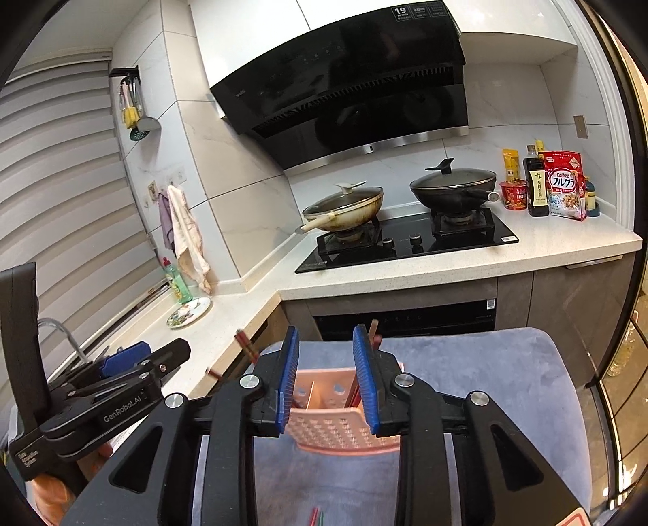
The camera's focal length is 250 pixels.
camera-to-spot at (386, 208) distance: 114.9 cm
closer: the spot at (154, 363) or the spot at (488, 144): the spot at (154, 363)
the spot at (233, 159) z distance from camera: 87.3 cm
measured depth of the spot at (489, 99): 73.6 cm
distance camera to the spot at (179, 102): 61.1 cm
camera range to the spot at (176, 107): 61.3 cm
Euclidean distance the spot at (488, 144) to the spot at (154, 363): 127.7 cm
